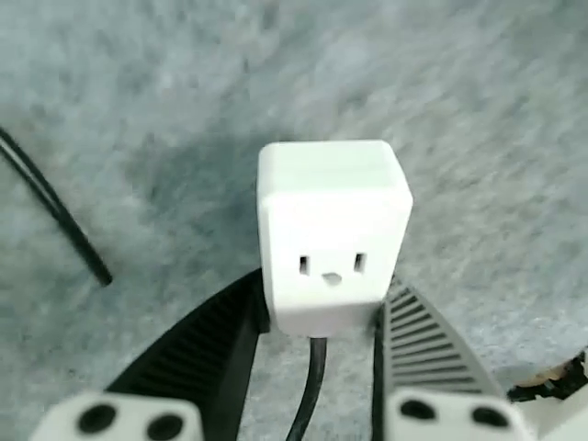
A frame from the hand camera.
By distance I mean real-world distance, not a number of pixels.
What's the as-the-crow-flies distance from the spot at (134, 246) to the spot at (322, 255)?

~54 millimeters.

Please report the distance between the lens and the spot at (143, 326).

~132 millimeters.

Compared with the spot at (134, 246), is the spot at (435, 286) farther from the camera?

Yes.

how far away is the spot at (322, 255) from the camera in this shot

~97 millimeters.

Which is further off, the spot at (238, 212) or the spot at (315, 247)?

The spot at (238, 212).

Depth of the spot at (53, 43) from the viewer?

~83 millimeters.

